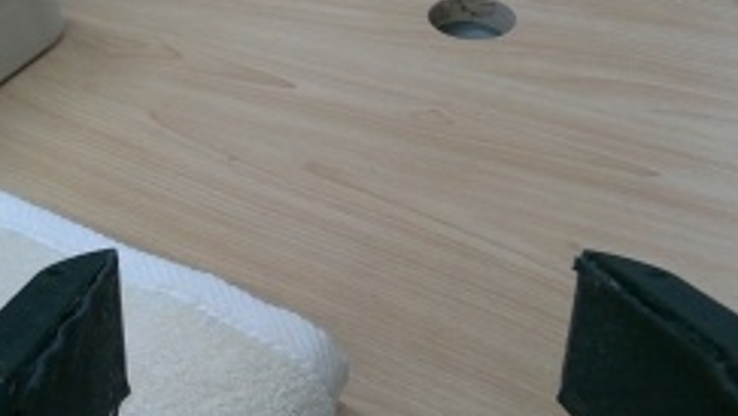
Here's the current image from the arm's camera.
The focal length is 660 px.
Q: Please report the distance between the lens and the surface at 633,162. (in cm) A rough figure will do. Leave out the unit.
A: 31
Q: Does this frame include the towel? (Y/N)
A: Y
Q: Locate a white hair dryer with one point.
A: can't see any white hair dryer
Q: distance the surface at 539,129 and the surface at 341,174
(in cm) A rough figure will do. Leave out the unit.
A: 10
